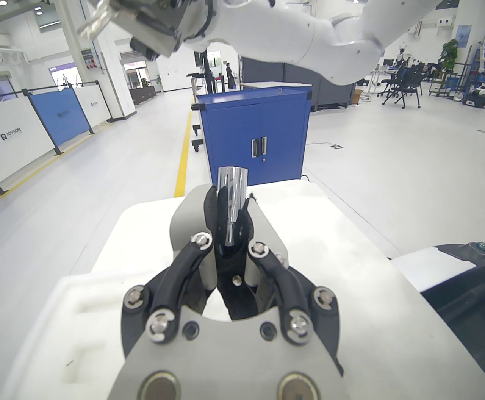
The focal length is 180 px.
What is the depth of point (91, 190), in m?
1.982
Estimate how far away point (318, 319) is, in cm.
6.3
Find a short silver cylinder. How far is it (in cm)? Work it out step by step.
Pixel: (231, 177)
Edges: (229, 246), (233, 166)
Apparent size = sqrt((233 - 229)^2 + (246 - 166)^2) = 80 px
True size ≈ 5.0 cm
Depth = focal length * true size / apparent size = 180 * 5.0 / 80 = 11.2 cm
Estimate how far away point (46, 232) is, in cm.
144.1
